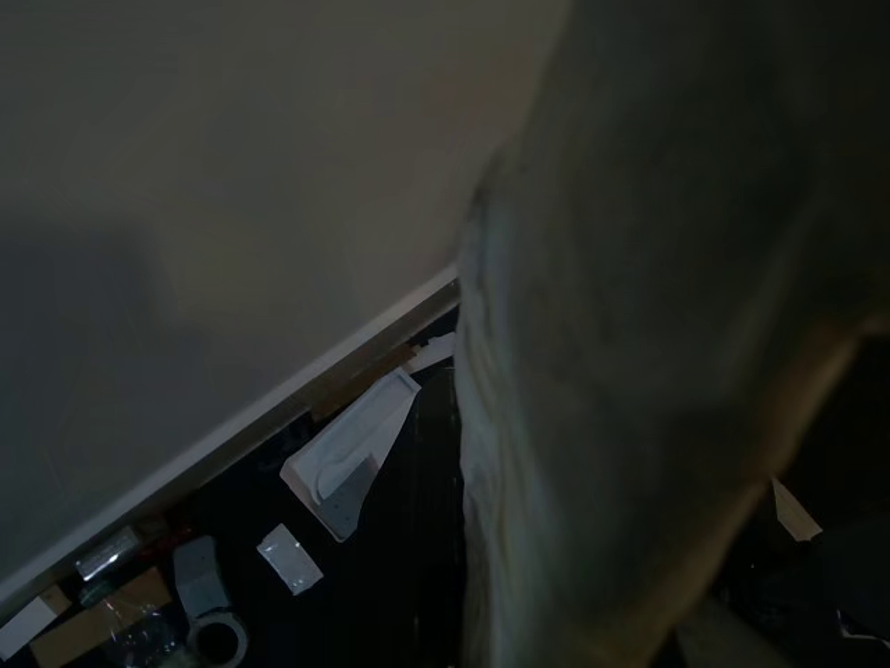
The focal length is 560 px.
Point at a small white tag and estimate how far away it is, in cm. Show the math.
Position in the image: (289, 558)
Endpoints: (268, 535), (310, 586)
Size in the image = √((310 - 268)² + (586 - 535)²) = 66 px
Actual size ≈ 7.1 cm
Depth = focal length × actual size / size in the image = 560 × 7.1 / 66 = 60.2 cm
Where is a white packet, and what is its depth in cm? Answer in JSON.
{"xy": [348, 451], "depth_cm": 61.9}
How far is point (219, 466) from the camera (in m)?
0.59
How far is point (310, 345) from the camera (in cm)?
53.7
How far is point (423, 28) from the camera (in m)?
0.29
